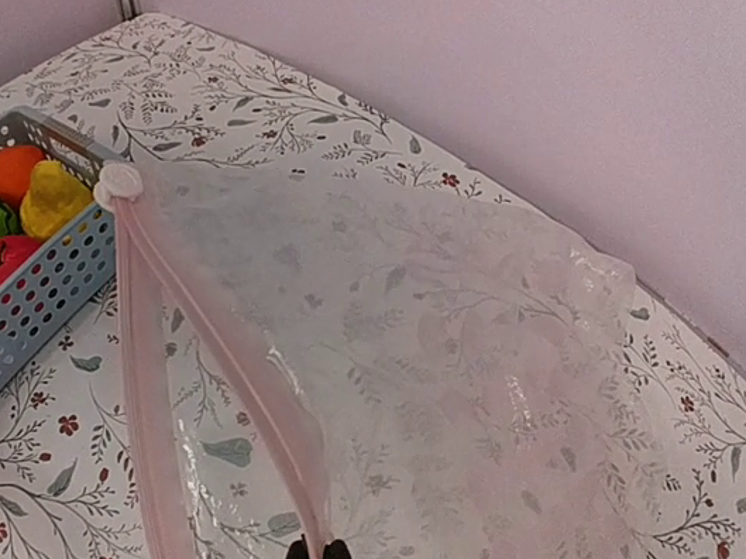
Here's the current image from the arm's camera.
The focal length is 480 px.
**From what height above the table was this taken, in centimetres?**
30.3 cm

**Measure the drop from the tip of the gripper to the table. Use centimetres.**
19.6 cm

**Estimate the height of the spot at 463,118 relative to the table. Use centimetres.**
3.4 cm

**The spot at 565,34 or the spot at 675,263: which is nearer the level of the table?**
the spot at 675,263

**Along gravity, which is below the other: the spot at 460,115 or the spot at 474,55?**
the spot at 460,115

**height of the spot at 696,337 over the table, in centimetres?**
0.0 cm

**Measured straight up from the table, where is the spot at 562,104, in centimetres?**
10.1 cm

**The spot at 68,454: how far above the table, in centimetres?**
0.0 cm

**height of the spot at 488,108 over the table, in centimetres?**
5.9 cm

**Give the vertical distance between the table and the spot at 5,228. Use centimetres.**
4.9 cm

